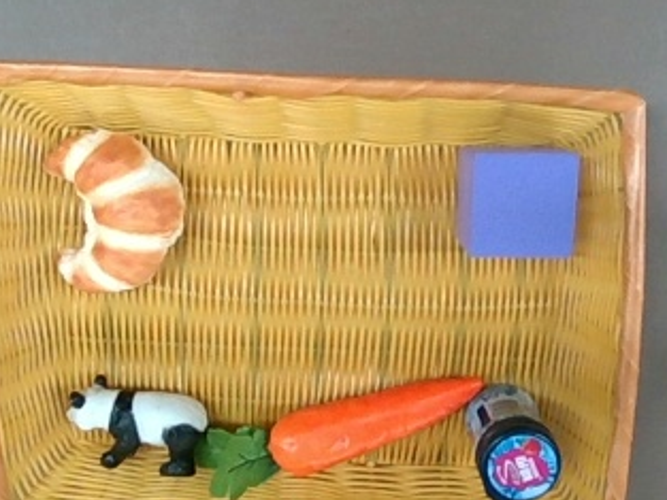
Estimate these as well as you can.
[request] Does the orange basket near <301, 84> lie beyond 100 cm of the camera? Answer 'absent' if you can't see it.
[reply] No.
